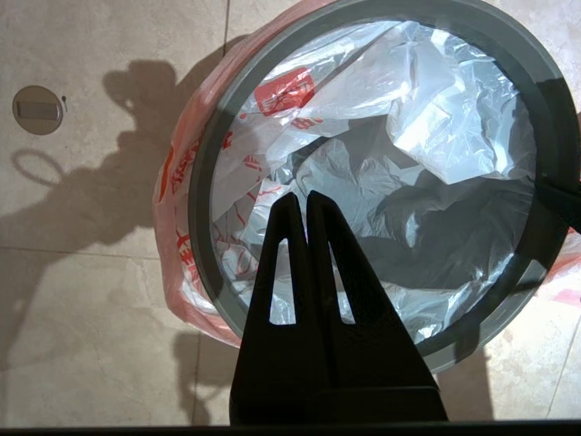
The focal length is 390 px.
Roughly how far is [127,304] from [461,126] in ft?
1.632

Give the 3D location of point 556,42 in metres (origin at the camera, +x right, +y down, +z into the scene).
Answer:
(0.349, -0.232, 0.538)

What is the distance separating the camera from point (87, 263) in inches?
20.79

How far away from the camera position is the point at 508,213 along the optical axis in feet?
0.825

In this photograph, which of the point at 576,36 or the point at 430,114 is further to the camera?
the point at 576,36

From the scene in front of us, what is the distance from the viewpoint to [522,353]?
653 mm

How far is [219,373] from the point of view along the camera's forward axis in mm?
589

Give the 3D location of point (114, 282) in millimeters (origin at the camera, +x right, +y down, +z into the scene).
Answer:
(-254, 93, 539)

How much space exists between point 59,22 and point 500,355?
803 millimetres

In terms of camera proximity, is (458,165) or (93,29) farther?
(93,29)

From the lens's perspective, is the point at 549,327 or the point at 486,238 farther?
the point at 549,327

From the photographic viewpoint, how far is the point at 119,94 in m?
0.493

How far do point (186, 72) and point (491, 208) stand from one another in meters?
0.405

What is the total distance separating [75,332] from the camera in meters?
0.548

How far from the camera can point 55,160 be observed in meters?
0.495

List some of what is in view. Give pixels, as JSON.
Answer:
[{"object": "new bag", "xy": [364, 163]}]

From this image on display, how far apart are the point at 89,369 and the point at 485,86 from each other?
2.013ft

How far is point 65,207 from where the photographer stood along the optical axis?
1.669 ft
